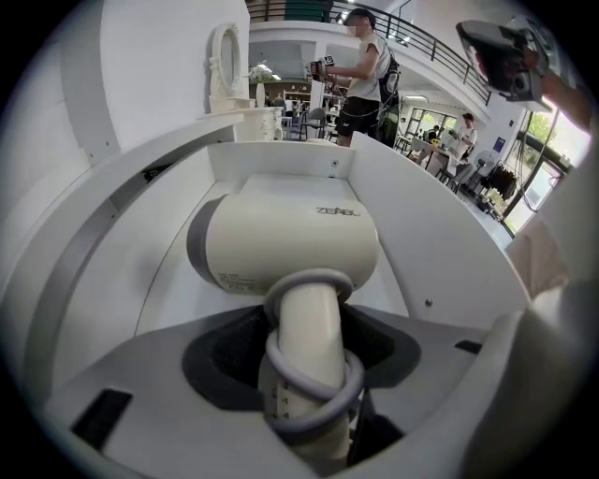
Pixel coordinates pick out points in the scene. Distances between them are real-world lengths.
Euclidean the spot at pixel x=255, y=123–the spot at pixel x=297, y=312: 110.8 centimetres
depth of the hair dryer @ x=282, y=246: 7.3 centimetres
